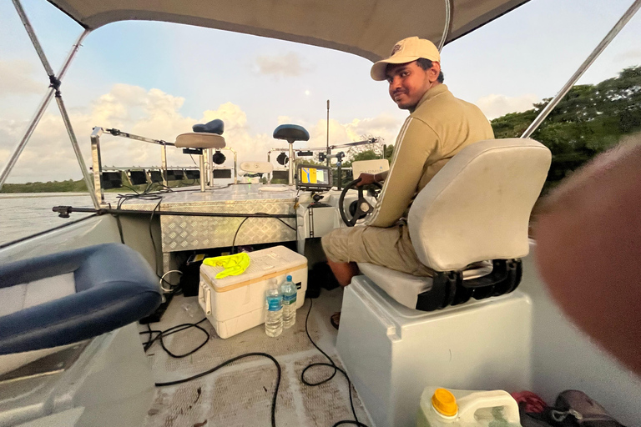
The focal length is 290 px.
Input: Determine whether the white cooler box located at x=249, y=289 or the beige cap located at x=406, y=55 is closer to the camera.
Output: The beige cap is closer.
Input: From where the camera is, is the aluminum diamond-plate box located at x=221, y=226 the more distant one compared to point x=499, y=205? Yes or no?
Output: Yes.
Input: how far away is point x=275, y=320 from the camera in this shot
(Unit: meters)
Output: Looks like 1.36 m.
